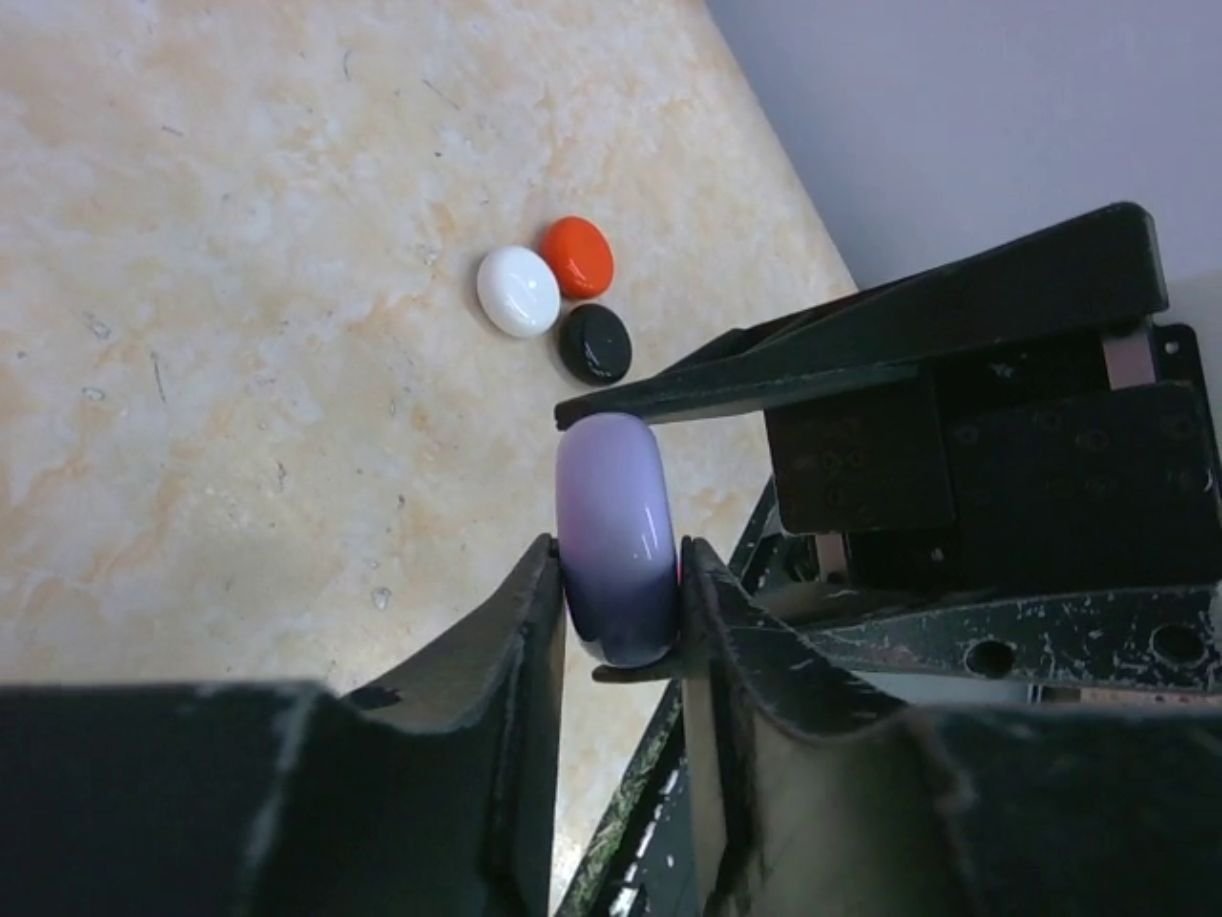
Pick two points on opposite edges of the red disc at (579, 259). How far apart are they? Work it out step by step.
Actual span ~ 4.7 cm
Opposite edges: (559, 221), (599, 294)
Apparent span = sqrt((599 - 559)**2 + (294 - 221)**2) = 83 px
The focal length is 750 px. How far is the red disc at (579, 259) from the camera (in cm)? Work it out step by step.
Depth = focal length * actual span / apparent span = 750 * 4.7 / 83 = 42.5 cm
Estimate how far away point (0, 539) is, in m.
0.230
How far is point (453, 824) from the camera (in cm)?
5.6
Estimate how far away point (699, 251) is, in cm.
56.1
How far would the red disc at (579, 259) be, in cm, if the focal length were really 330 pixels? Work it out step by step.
Depth = focal length * actual span / apparent span = 330 * 4.7 / 83 = 18.7 cm
